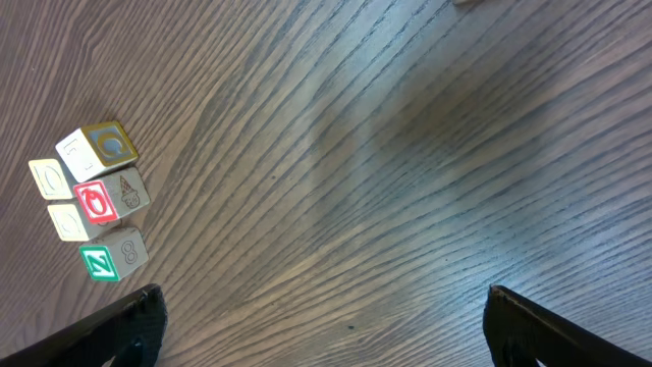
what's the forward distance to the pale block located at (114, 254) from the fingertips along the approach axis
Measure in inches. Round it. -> ~5 inches.
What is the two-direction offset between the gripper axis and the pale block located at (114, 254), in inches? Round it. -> 6 inches to the left; 3 inches down.
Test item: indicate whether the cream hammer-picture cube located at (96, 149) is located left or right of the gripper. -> Left.
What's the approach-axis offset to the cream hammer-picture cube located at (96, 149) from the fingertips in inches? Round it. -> ~5 inches.
